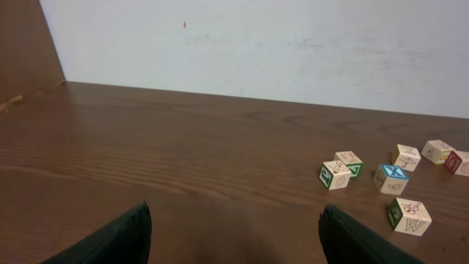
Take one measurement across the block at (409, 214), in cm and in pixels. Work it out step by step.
Physical span ≈ 3.9 cm
Edge pixels: (406, 232), (412, 201)
Apparent span = √((412 − 406)² + (232 − 201)²) = 32 px
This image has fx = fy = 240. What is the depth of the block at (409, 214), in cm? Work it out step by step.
Distance = focal length × physical span ÷ apparent span = 240 × 3.9 ÷ 32 = 29.2 cm
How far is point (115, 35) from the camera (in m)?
0.576
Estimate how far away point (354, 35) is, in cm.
50.7
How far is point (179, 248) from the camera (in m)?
0.255
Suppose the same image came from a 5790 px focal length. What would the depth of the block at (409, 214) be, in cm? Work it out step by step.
Distance = focal length × physical span ÷ apparent span = 5790 × 3.9 ÷ 32 = 705.7 cm
